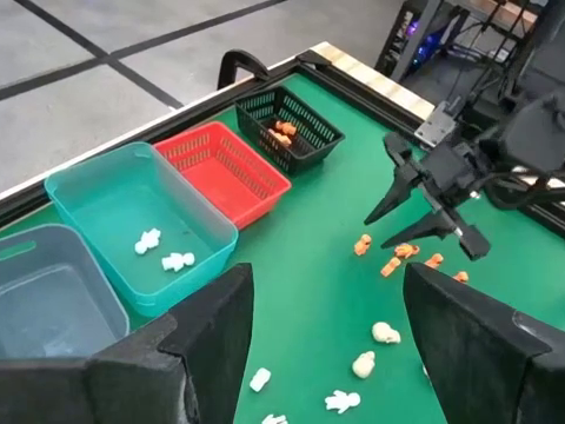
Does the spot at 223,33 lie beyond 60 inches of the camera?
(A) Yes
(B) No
(A)
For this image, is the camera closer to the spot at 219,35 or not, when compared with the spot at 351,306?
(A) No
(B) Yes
(A)
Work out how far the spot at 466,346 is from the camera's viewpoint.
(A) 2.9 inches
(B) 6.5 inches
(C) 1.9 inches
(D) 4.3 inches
(A)
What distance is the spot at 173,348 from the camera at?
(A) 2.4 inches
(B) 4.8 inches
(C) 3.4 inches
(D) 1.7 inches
(A)
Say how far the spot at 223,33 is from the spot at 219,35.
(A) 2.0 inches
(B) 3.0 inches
(A)
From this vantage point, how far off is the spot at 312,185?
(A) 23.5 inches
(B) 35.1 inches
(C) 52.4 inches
(A)
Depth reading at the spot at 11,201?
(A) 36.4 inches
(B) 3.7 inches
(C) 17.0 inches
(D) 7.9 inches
(C)
